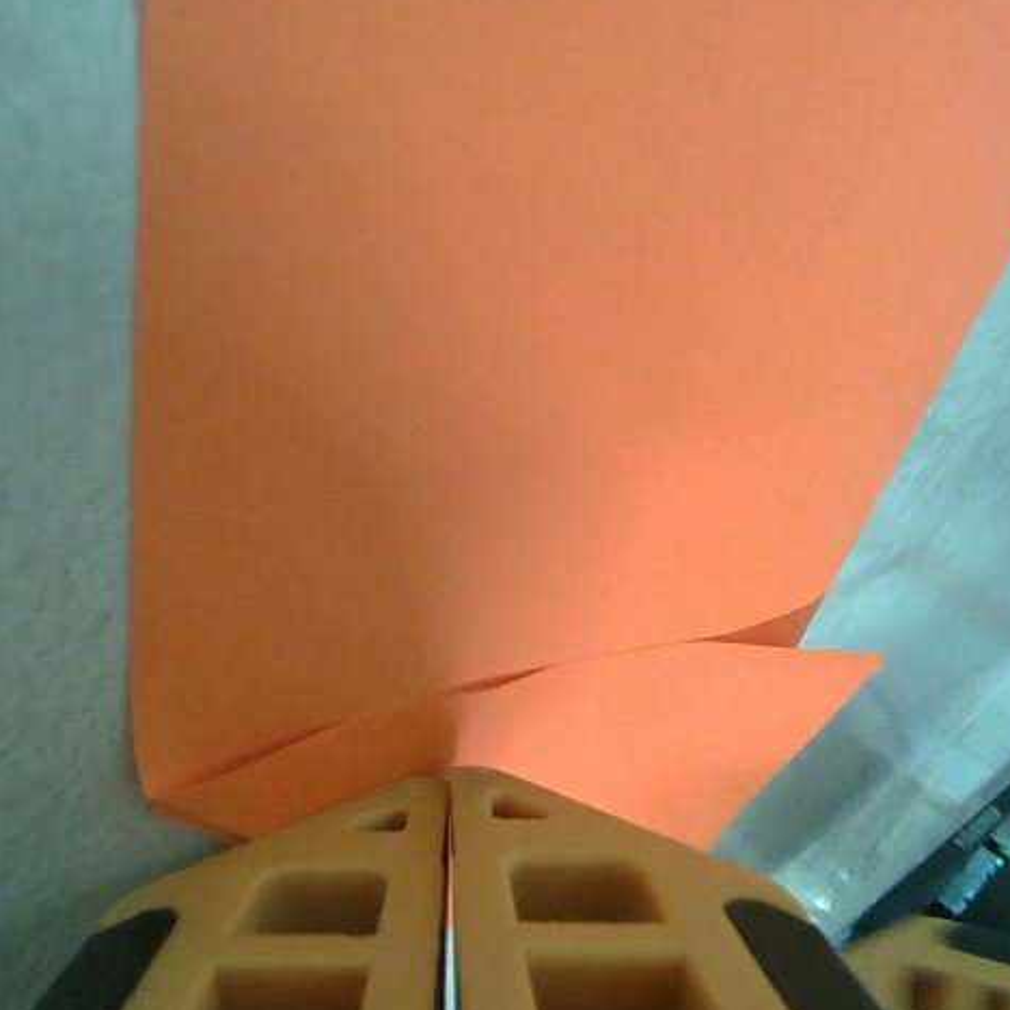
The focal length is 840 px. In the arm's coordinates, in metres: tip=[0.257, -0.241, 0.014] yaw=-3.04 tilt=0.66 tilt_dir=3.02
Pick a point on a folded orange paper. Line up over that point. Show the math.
Folded orange paper: at (531, 376)
Going straight down, the gripper lands at: (436, 798)
Error right in the image ≈ 0.010 m
Error up in the image ≈ 0.049 m
Image right, in the arm's axes = (cos(yaw), sin(yaw)) = (cos(-3.04), sin(-3.04)) = (-0.995, -0.101)
Image up, in the arm's axes = (-sin(yaw), cos(yaw)) = (0.101, -0.995)
Move = error right × image right + error up × image up = 0.010 × (-0.995, -0.101) + 0.049 × (0.101, -0.995) = (-0.005, -0.050) m
Goal = tip + move = (0.257, -0.241) + (-0.005, -0.050) = (0.252, -0.291) m
Distance to move = √((-0.005)² + (-0.050)²) = 0.050 m
Lined up already (within 0.02 m)? 0.050 ≥ 0.02, so no
